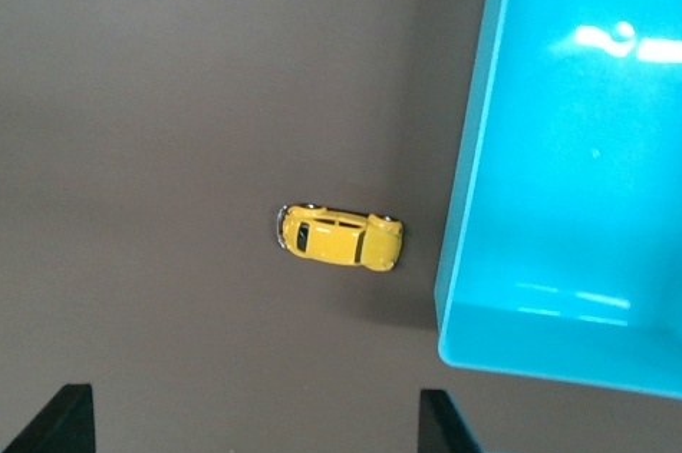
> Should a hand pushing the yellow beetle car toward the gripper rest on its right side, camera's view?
yes
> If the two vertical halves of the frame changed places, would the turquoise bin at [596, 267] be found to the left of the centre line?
yes
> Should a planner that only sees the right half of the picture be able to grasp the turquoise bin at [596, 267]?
yes
